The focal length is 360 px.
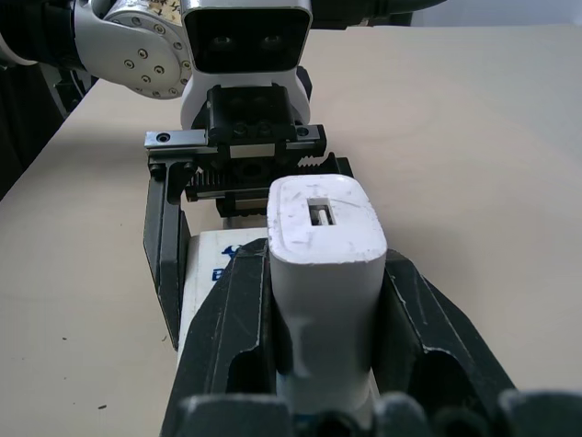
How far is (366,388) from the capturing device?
0.277 feet

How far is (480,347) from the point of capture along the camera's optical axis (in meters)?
0.061

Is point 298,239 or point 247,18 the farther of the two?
point 247,18

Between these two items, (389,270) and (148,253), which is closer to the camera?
(389,270)

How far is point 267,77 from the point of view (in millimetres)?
158

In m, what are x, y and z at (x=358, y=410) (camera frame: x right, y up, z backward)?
(0.016, -0.046, -0.086)

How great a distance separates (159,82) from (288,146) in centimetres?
12.6

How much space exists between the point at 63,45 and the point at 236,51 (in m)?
0.144

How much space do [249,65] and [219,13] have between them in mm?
32

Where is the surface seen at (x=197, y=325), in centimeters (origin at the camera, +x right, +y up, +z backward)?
(-1.6, -1.9, -6.3)

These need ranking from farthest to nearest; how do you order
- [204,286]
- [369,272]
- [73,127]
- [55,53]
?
[73,127]
[55,53]
[204,286]
[369,272]

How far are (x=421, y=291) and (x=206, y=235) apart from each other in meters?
0.094

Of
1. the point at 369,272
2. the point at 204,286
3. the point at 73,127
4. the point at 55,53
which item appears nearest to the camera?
the point at 369,272

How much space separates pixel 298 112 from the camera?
7.04 inches

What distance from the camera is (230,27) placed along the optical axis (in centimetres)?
12.6

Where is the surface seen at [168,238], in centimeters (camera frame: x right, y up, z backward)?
(-4.3, -0.7, -12.6)

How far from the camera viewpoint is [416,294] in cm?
6.9

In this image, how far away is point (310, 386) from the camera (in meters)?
0.080

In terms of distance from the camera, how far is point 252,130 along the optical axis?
5.71 inches

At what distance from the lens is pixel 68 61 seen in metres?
0.222

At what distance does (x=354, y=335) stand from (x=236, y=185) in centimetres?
10.5
